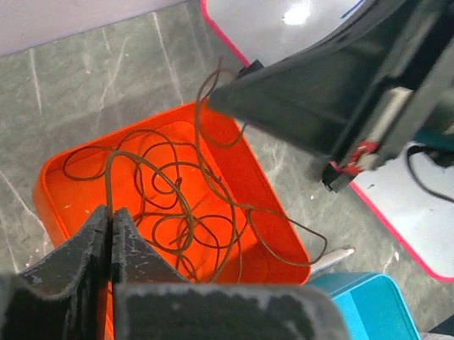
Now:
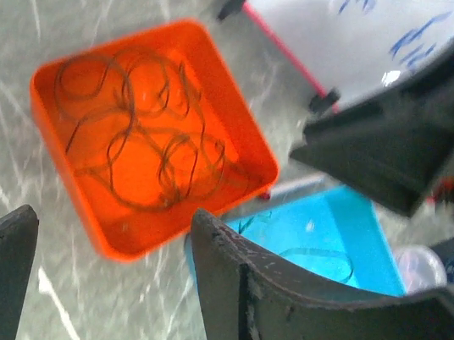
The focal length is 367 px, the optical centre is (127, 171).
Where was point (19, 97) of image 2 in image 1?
[19, 183]
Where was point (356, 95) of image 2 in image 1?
[367, 171]
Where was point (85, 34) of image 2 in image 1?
[91, 106]
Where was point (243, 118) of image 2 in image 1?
[268, 205]
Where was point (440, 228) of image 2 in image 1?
[449, 301]
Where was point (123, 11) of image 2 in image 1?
[131, 79]
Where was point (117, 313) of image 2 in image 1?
out of view
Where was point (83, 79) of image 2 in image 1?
[91, 159]
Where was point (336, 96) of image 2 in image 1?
[353, 174]
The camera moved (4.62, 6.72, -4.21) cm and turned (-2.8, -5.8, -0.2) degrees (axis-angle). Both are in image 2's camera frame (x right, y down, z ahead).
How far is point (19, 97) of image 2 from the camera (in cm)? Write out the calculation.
Same point in image 1: (19, 183)
Lens distortion: small
Without the rotation = (19, 183) rotated by (2.8, 5.8, 0.2) degrees = (58, 165)
Shift in y = 165 - 97 = 68 px
Pixels from centre = 165 - 171 = -6 px
Depth = (focal length * move down - pixels from centre * move ahead) / shift = (367 * 6.72 - (-6) * (-4.21)) / 68 = (2466.24 - 25.26) / 68 = 2440.98 / 68 = 35.9 cm
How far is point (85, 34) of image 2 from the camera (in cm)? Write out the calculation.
Same point in image 1: (91, 106)
Lens distortion: small
Without the rotation = (91, 106) rotated by (2.8, 5.8, 0.2) degrees = (128, 88)
Shift in y = 88 - 34 = 54 px
Pixels from centre = 88 - 171 = -83 px
Depth = (focal length * move down - pixels from centre * move ahead) / shift = (367 * 6.72 - (-83) * (-4.21)) / 54 = (2466.24 - 349.43) / 54 = 2116.81 / 54 = 39.2 cm
